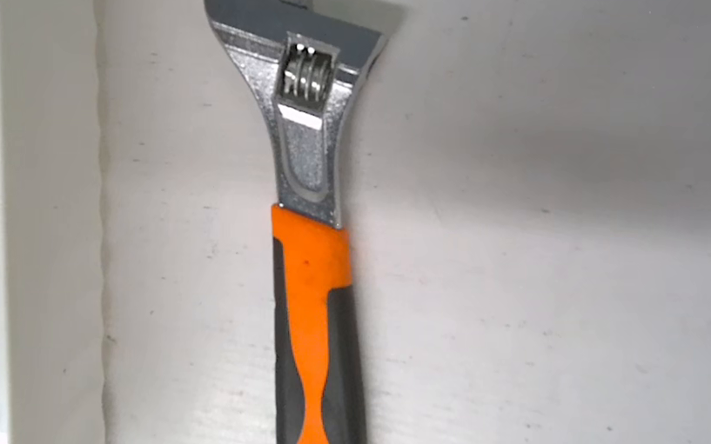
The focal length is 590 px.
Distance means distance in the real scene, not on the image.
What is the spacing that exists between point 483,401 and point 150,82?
140mm

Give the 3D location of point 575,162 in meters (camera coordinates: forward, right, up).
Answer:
(0.175, 0.063, 0.017)

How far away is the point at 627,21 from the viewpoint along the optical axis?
0.169 meters

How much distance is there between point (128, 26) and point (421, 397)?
144mm

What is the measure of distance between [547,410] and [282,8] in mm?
137

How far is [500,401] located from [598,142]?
0.078 meters

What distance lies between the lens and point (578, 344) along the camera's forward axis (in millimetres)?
183

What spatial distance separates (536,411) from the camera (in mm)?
187

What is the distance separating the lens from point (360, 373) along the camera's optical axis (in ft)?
0.605

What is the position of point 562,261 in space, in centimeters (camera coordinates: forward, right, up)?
(18.0, 6.0, -1.0)

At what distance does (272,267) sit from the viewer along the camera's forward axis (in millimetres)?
179

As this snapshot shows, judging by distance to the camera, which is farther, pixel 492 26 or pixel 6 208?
pixel 492 26

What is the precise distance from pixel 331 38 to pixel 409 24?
25 millimetres

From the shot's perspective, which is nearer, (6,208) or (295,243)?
(6,208)

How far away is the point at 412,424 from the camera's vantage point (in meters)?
0.191

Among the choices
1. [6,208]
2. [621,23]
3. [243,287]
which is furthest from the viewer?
[243,287]

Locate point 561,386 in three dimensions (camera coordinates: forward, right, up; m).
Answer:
(0.185, 0.060, -0.045)

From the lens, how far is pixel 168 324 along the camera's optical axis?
194 millimetres

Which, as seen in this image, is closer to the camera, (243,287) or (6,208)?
(6,208)

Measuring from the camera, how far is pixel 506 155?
17.7cm

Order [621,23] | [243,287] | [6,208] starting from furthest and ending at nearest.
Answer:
[243,287], [621,23], [6,208]

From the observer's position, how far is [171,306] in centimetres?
19.3

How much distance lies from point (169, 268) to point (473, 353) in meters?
0.100
